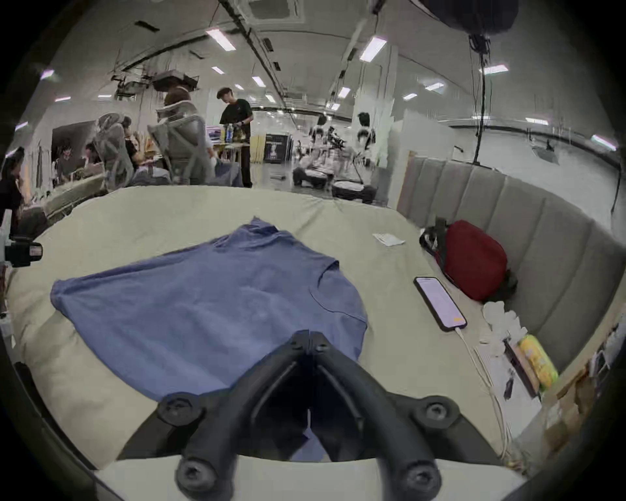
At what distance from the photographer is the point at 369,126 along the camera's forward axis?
2408 millimetres

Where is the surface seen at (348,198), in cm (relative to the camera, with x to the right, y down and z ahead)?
(55.9, -83.1, 281.7)

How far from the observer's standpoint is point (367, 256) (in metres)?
0.475

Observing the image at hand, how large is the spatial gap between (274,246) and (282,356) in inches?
13.94

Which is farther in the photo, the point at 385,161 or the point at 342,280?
the point at 385,161

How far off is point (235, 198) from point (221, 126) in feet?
5.116

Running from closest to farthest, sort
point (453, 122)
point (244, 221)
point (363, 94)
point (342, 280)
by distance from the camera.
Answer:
point (342, 280) < point (244, 221) < point (363, 94) < point (453, 122)

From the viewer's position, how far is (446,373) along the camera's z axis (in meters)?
0.195

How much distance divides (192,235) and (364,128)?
9.365ft

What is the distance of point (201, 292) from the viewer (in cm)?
27.3

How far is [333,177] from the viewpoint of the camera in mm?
3784

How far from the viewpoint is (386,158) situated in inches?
118.18

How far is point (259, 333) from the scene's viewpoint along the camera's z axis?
0.769 feet

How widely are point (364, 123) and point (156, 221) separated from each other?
3.005 m

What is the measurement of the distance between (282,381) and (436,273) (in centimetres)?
52.9

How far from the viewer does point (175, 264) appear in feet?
1.029

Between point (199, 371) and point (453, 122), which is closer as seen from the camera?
point (199, 371)

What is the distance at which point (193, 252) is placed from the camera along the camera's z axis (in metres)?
0.361

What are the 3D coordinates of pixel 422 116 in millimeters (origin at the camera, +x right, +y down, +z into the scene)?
(1698, -2094, 2069)

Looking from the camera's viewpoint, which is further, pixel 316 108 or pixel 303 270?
pixel 316 108

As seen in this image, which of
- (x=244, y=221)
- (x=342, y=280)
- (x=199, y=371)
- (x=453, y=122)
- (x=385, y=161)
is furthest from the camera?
(x=453, y=122)

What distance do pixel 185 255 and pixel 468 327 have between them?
2.058 feet

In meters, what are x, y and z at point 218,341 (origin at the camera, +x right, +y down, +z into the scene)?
(-0.125, 0.120, 0.206)
